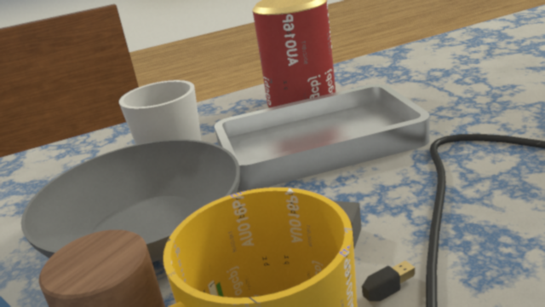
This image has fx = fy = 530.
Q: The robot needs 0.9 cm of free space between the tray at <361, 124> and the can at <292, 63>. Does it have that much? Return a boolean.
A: true
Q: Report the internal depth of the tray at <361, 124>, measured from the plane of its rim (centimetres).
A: 1.6
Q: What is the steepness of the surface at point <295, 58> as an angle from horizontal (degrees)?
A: 90
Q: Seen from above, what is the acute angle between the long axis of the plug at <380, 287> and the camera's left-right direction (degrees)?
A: 30
